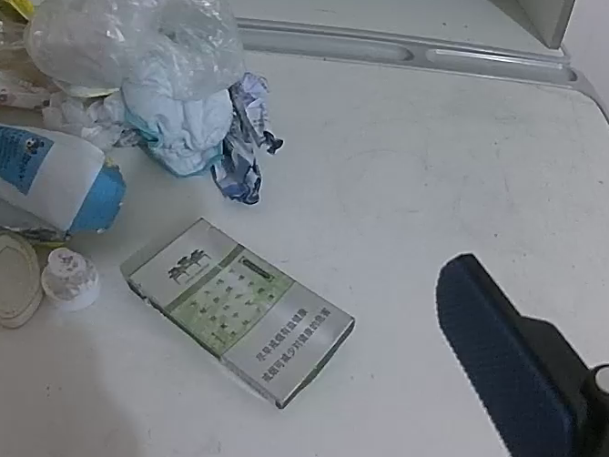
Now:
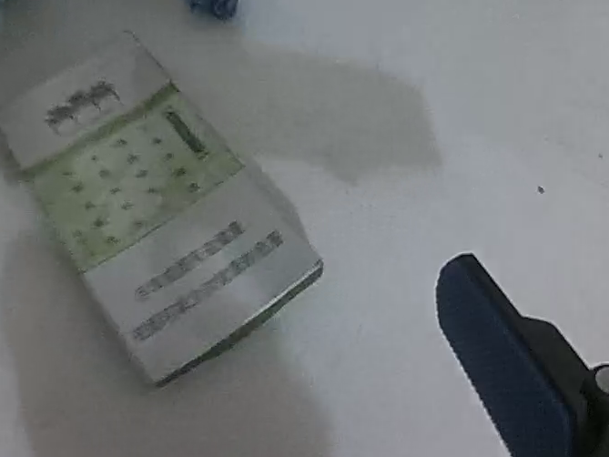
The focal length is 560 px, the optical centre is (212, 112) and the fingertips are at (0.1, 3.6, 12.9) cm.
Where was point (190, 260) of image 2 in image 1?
[282, 334]
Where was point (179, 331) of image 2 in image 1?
[288, 370]
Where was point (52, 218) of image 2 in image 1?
[191, 329]
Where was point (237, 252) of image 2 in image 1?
[306, 323]
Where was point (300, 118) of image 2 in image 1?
[313, 251]
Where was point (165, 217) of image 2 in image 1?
[260, 315]
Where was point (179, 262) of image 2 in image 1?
[276, 336]
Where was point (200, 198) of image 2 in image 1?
[276, 301]
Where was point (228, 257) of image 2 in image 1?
[303, 327]
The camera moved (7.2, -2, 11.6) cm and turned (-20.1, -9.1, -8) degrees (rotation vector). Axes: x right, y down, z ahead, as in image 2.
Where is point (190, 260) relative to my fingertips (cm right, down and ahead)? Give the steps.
Match in image 1: (282, 334)
Lens distortion: significant, but it mostly cancels in the depth
With the camera's turn undone = (282, 334) rotated by (20.1, 9.1, 8) degrees = (350, 143)
Disparity in x = 350 - 190 = 160 px
Pixels from centre = 350 - 212 = 138 px
Depth = (focal length * move right - pixels from centre * move ahead) / disparity = (560 * 7.2 - 138 * 11.6) / 160 = (4032 - 1600.8) / 160 = 2431.2 / 160 = 15.2 cm
Right of the camera = (x - centre x) * depth / focal length = (190 - 212) * 15.2 / 560 = -0.6 cm
Down from the camera = (y - centre y) * depth / focal length = (260 - 112) * 15.2 / 560 = 4.0 cm
Offset = (right, down, depth) - fingertips = (-0.6, 4.0, 15.2) - (0.1, 3.6, 12.9) = (-0.7, 0.4, 2.3) cm
Between the fingers? no
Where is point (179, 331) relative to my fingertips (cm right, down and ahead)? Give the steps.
Match in image 1: (288, 370)
Lens distortion: significant, but it mostly cancels in the depth
With the camera's turn undone = (288, 370) rotated by (20.1, 9.1, 8) degrees = (349, 175)
Disparity in x = 349 - 179 = 170 px
Pixels from centre = 349 - 212 = 137 px
Depth = (focal length * move right - pixels from centre * move ahead) / disparity = (560 * 7.2 - 137 * 11.6) / 170 = (4032 - 1589.2) / 170 = 2442.8 / 170 = 14.4 cm
Right of the camera: about -0.9 cm
Down from the camera: about 6.0 cm
Offset = (right, down, depth) - fingertips = (-0.9, 6.0, 14.4) - (0.1, 3.6, 12.9) = (-1.0, 2.4, 1.5) cm
Between the fingers? no
